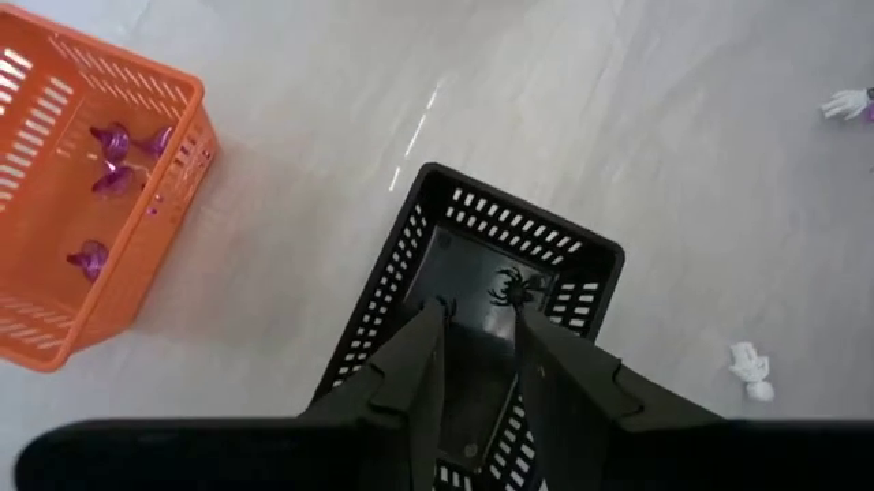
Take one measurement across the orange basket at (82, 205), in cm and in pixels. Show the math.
Actual size ~ 14.8 cm
Edge pixels: (108, 44), (108, 337)
Size in pixels = 337 - 44 = 293 px
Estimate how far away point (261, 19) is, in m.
0.285
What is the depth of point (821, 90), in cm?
30.3
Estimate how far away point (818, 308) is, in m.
0.280
